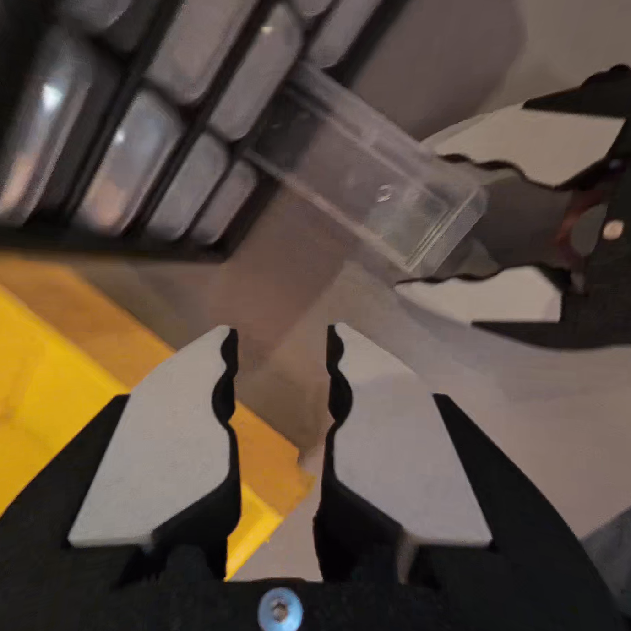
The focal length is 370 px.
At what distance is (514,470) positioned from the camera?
74 millimetres

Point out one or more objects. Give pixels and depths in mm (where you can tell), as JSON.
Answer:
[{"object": "drawer", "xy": [370, 169], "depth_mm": 257}, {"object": "cabinet", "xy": [127, 78], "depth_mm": 128}, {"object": "ring", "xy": [384, 194]}]

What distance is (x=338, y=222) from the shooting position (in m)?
0.279

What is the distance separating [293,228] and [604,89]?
17.8 centimetres

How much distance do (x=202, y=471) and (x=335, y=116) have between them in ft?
0.787

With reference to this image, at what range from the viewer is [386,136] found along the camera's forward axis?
0.229 metres

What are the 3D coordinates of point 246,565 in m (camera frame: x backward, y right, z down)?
(-0.328, -0.069, 0.244)

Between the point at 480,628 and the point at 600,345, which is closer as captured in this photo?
the point at 480,628

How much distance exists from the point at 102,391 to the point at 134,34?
0.988 ft

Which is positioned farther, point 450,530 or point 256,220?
point 256,220

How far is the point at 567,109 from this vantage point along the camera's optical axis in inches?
6.82

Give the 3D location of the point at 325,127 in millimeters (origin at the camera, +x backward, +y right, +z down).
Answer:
(-257, 4, -120)

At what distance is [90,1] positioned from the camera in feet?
0.304

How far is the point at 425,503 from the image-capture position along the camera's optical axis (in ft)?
0.214

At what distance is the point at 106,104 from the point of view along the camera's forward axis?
12.7 cm

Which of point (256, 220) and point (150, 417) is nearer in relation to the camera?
point (150, 417)

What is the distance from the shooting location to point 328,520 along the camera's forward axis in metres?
0.074

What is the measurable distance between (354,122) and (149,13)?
14.2 centimetres
